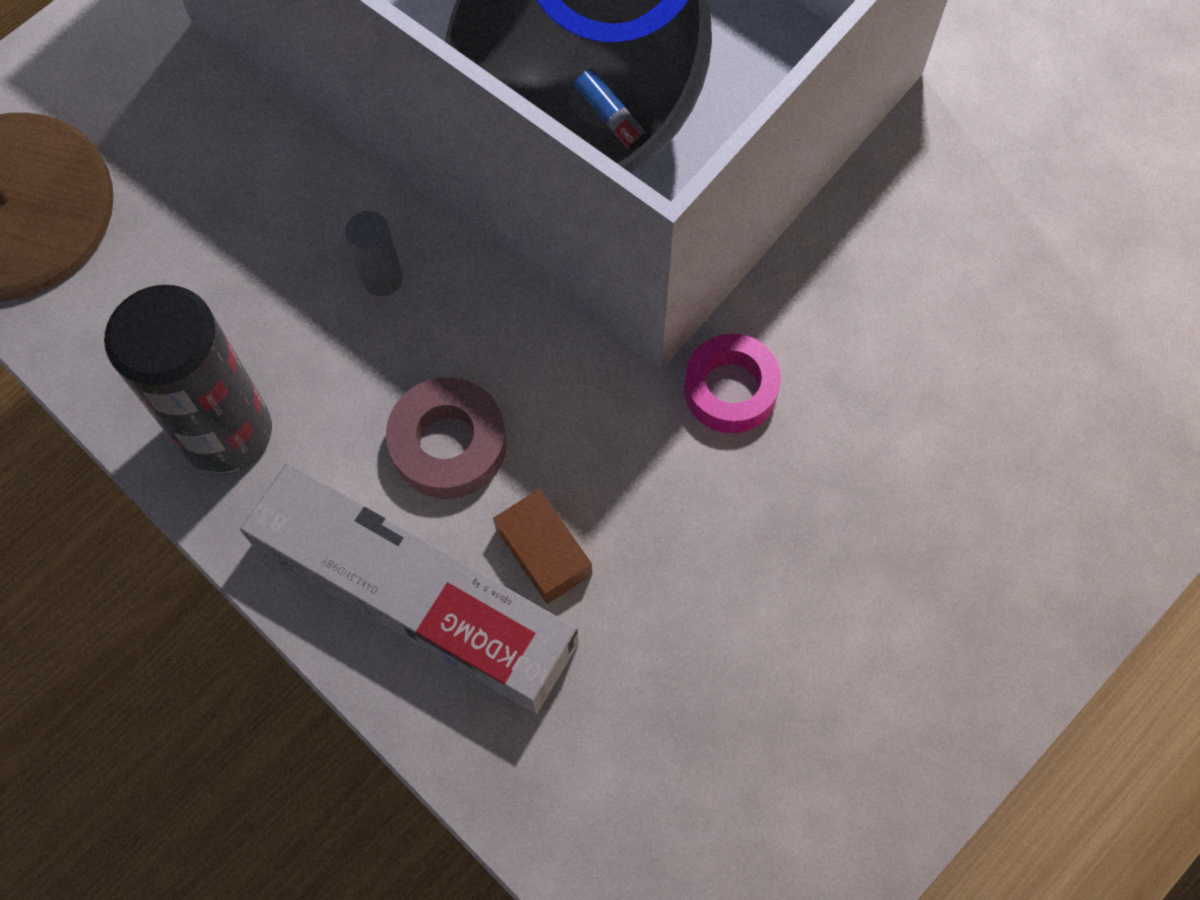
Is the cylinder near (374, 253) more remote from the camera than the can near (188, 377)?
yes
The spot at (65, 750) or the block near (543, 546), farther from camera?
It would be the spot at (65, 750).
What's the range from the camera to the battery near (610, 108)? A rough figure will do.
That's 828 millimetres.
Between the spot at (766, 153) and the spot at (238, 319), which is further from where the shot was taken?
The spot at (238, 319) is further away.
What's the depth of the spot at (375, 534) in this frame? A rough figure will do.
I'd say 756 millimetres.
Estimate depth: the spot at (789, 62). A rough figure will do.
898 millimetres or so.
How far away does the spot at (1141, 279) sit from the point where this was shot? A rough figure will do.
847 millimetres.
